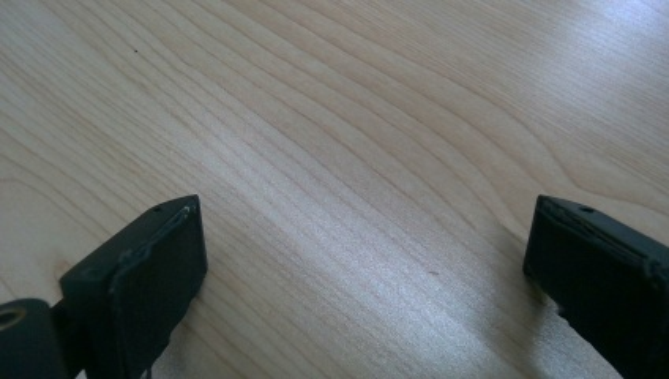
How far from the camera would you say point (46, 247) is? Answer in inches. I'd say 4.0 inches.
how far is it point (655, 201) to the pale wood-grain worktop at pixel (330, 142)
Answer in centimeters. Best guess: 10.5 centimeters.
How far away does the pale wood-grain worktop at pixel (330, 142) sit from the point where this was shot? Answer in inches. Somewhere near 4.7 inches.
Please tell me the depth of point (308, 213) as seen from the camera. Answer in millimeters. The camera is 107 millimeters from point (308, 213).
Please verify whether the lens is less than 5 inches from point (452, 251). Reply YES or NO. YES
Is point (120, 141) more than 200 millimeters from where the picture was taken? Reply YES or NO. NO
